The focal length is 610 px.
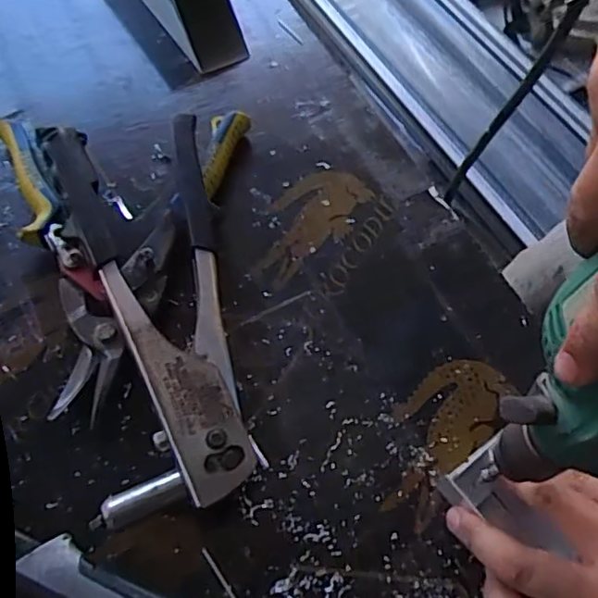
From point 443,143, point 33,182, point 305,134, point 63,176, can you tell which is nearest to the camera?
point 63,176

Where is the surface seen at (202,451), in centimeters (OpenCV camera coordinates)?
(-4.9, 7.8, 31.2)

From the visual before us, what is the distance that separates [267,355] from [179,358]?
64 mm

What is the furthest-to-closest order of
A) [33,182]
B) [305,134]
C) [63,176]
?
1. [305,134]
2. [33,182]
3. [63,176]

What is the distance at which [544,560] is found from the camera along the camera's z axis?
0.28 metres

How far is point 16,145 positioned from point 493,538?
1.267ft

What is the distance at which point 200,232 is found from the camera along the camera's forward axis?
0.40 meters

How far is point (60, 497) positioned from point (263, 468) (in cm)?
10.9

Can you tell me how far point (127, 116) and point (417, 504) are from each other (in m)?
0.35

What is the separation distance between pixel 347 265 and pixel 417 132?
111.8 cm

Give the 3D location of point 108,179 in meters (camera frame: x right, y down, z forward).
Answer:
(-0.135, -0.085, 0.434)

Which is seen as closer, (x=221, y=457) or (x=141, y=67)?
(x=221, y=457)

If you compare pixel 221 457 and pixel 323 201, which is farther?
pixel 323 201

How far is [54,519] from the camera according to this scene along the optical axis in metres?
0.32

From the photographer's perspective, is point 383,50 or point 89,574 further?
point 383,50

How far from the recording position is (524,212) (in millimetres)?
1264

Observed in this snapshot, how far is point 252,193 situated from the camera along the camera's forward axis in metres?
0.44

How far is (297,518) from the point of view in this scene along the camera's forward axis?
32.7cm

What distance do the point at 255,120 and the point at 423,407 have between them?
0.25 m

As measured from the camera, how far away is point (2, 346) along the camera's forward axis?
14.51 inches

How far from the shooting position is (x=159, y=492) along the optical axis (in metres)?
0.31

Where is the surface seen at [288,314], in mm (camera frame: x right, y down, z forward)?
(-7, 10, 388)

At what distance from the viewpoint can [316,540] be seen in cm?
32.2
